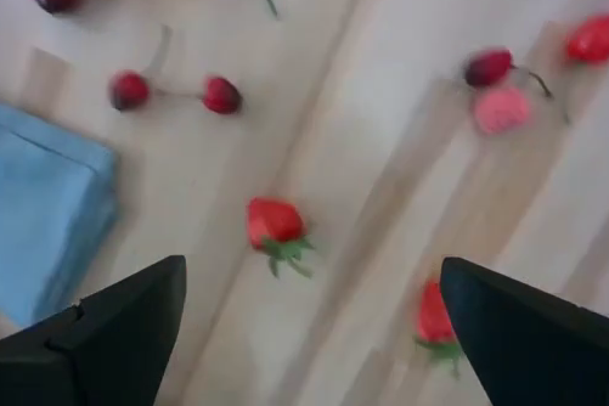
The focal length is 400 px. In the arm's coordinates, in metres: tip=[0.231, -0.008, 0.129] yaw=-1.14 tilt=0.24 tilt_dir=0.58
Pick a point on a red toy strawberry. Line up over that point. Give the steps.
Red toy strawberry: pixel (274, 220)
Where the gripper would land: (305, 211)
Error right in the image ≈ -0.017 m
Error up in the image ≈ -0.002 m
Image right, in the arm's axes = (cos(yaw), sin(yaw)) = (cos(-1.14), sin(-1.14)) = (0.418, -0.909)
Image up, in the arm's axes = (-sin(yaw), cos(yaw)) = (0.909, 0.418)
Move = error right × image right + error up × image up = -0.017 × (0.418, -0.909) + (-0.002) × (0.909, 0.418) = (-0.009, 0.015) m
New position = tip + move = (0.231, -0.008) + (-0.009, 0.015) = (0.222, 0.007) m
Distance to move = √((-0.009)² + 0.015²) = 0.017 m
Lined up before moving (within 0.02 m)? 0.017 < 0.02, so yes
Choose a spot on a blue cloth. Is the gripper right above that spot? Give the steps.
Blue cloth: pixel (1, 206)
Where the gripper would land: (305, 211)
Error right in the image ≈ -0.189 m
Error up in the image ≈ 0.004 m
Image right, in the arm's axes = (cos(yaw), sin(yaw)) = (cos(-1.14), sin(-1.14)) = (0.418, -0.909)
Image up, in the arm's axes = (-sin(yaw), cos(yaw)) = (0.909, 0.418)
Move = error right × image right + error up × image up = -0.189 × (0.418, -0.909) + 0.004 × (0.909, 0.418) = (-0.075, 0.173) m
New position = tip + move = (0.231, -0.008) + (-0.075, 0.173) = (0.156, 0.165) m
Distance to move = √((-0.075)² + 0.173²) = 0.189 m
Lined up (within 0.02 m)? 0.189 ≥ 0.02, so no
